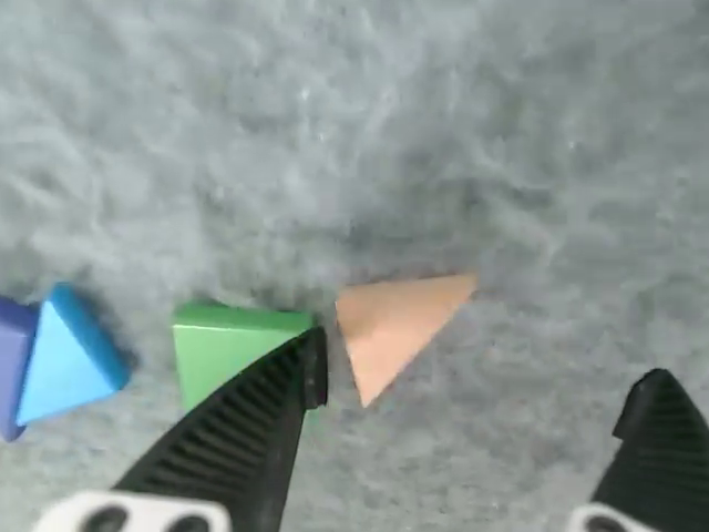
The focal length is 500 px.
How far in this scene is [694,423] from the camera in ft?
0.31

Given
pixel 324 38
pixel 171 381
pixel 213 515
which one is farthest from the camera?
pixel 171 381

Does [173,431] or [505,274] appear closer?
[173,431]

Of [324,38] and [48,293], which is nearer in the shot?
[324,38]

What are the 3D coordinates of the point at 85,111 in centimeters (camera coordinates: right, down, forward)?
(-6.1, -3.4, 11.7)

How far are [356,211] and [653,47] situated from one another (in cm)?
7.2

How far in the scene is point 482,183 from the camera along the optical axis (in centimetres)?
11.9

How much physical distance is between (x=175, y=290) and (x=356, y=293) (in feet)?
0.16

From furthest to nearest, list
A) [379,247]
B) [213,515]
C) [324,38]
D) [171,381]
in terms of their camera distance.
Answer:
[171,381] > [379,247] > [324,38] > [213,515]

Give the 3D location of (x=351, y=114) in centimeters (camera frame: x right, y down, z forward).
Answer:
(0.1, -3.3, 11.4)

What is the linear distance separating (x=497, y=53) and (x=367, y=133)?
32 millimetres

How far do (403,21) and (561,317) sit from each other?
0.08m

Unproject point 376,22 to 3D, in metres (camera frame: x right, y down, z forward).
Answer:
(0.006, -0.049, 0.105)

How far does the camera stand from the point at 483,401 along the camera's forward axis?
14.8cm

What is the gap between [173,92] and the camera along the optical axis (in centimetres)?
11.4

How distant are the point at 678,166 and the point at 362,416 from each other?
10.6cm

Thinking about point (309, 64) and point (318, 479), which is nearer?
point (309, 64)

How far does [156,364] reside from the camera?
149 mm

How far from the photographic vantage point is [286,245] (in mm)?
129

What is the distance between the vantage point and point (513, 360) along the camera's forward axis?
14.0cm

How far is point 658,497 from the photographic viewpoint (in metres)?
0.08

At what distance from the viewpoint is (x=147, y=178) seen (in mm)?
123

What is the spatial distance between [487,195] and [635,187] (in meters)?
0.03
